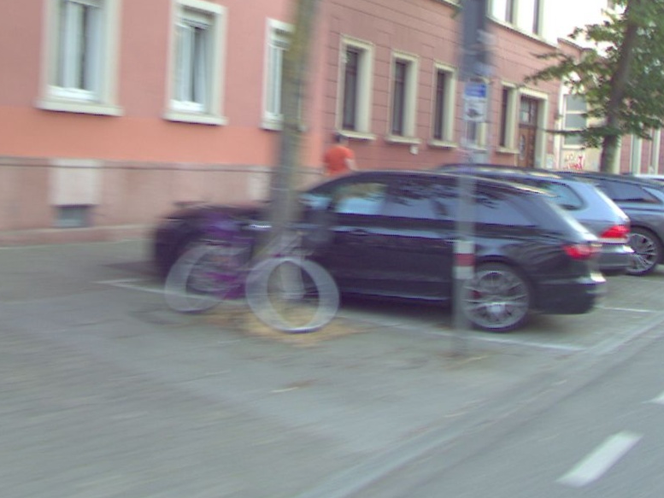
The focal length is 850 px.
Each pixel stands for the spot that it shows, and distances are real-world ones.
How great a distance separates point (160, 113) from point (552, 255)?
6.61 meters

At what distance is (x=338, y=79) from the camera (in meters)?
17.0

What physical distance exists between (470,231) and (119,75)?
6688mm

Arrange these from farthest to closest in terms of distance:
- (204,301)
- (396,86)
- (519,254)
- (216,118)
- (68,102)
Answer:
1. (396,86)
2. (216,118)
3. (68,102)
4. (519,254)
5. (204,301)

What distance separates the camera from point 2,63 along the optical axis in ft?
33.0

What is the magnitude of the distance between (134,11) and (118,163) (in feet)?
7.16

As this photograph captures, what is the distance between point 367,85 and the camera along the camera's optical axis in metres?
18.1

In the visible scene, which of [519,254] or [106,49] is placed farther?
[106,49]

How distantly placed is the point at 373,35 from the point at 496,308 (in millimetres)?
10747

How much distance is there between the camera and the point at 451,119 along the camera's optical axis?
71.8ft

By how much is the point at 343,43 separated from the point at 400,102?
345 centimetres

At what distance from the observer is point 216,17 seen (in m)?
13.7

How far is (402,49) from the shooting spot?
1934cm

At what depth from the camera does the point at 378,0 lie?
1811cm

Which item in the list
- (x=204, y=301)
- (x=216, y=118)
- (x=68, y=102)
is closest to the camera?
(x=204, y=301)

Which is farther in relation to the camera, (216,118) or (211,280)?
(216,118)

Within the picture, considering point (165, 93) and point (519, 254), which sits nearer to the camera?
point (519, 254)

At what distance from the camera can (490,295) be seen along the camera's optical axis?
8581mm

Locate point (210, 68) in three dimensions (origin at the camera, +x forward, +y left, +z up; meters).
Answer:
(13.77, 1.98, 2.86)

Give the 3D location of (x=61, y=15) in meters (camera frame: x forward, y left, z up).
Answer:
(11.40, 3.80, 3.17)

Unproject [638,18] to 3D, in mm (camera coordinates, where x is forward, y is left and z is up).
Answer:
(16538, -5505, 4088)

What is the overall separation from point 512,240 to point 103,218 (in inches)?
263

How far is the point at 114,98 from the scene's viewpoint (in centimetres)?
1185
